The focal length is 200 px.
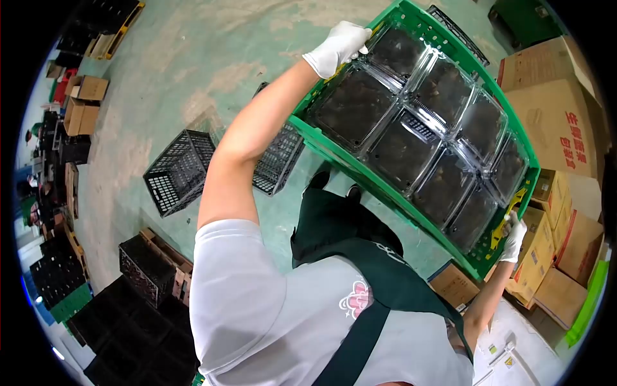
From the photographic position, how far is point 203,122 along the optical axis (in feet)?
3.924

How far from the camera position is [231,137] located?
22.3cm

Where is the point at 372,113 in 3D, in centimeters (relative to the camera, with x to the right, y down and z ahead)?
(11.2, -16.6, 35.2)

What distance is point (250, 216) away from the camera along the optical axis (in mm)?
212

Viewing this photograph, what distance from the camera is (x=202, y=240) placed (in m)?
0.178

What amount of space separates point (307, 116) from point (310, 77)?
11.4cm

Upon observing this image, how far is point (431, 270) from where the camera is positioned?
132.3 centimetres

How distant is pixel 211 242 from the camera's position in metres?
0.173

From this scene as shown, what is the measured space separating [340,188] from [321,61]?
1.107 meters

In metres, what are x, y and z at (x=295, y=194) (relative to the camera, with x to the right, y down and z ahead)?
(-0.134, -0.020, 1.311)

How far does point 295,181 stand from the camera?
1.296 m

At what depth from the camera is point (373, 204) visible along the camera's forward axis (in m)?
1.298

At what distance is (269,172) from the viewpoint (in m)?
1.276

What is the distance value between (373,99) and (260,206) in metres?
1.032

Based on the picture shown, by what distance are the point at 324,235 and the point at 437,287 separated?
54.90 inches

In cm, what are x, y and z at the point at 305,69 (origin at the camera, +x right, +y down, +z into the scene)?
(-1.3, -17.0, 22.3)
